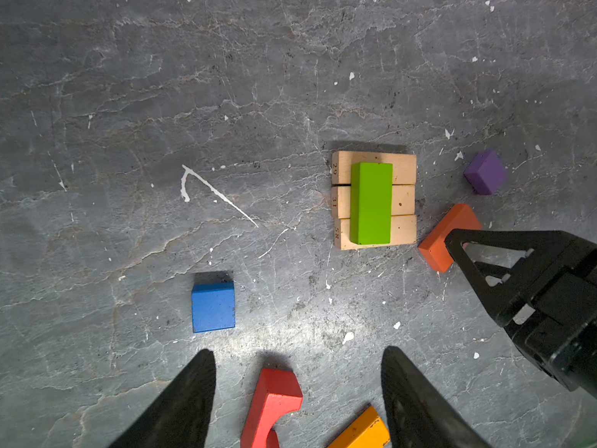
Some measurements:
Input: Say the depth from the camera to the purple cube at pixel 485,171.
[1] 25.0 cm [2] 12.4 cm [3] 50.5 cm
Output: [1]
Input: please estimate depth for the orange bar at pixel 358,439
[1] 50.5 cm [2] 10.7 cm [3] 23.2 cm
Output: [3]
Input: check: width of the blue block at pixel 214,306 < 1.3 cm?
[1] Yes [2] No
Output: [2]
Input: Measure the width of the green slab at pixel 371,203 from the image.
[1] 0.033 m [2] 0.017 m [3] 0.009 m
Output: [1]
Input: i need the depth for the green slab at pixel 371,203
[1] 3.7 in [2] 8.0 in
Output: [2]
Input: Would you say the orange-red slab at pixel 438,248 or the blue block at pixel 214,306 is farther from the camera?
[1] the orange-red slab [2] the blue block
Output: [1]
